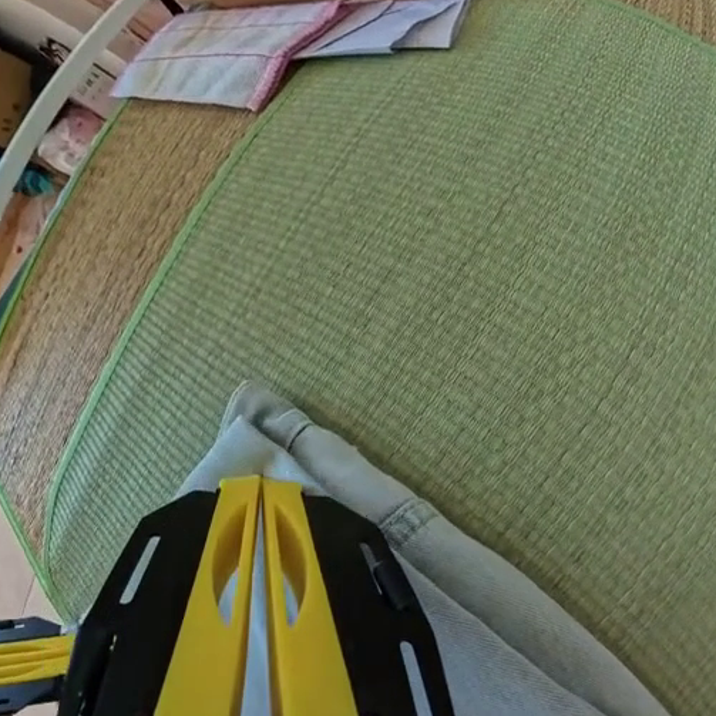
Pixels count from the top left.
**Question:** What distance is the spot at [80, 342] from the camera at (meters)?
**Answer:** 0.282 meters.

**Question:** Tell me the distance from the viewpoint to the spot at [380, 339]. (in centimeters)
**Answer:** 19.5 centimeters.

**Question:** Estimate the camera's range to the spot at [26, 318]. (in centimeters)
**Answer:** 33.2 centimeters.

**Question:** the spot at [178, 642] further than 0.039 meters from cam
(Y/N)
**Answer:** Y.

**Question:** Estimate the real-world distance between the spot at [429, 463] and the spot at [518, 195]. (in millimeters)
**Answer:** 140 millimeters.

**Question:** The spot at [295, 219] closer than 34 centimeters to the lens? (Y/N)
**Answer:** Y.

